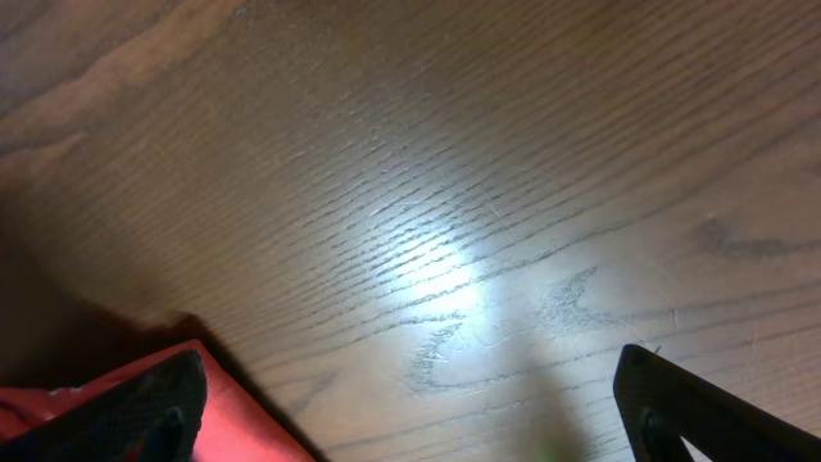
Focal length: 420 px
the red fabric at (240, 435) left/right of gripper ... Left.
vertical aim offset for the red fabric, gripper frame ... Down by 15.7 centimeters.
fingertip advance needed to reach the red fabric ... 11.2 centimeters.
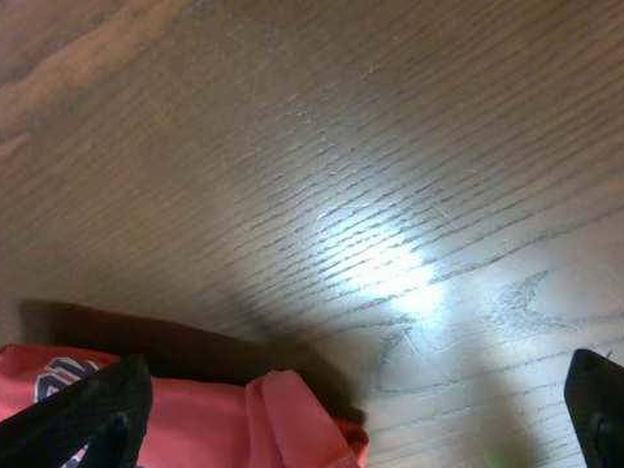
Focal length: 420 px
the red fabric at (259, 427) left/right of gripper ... Left.
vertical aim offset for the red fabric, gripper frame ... Down by 11.2 centimeters.
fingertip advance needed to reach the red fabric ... 8.4 centimeters.
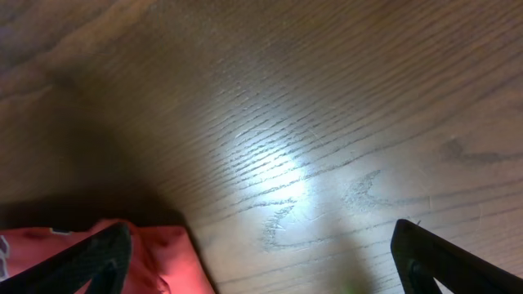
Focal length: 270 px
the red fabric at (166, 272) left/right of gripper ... Left.
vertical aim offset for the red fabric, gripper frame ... Down by 13.5 centimeters.
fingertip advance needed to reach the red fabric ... 10.0 centimeters.
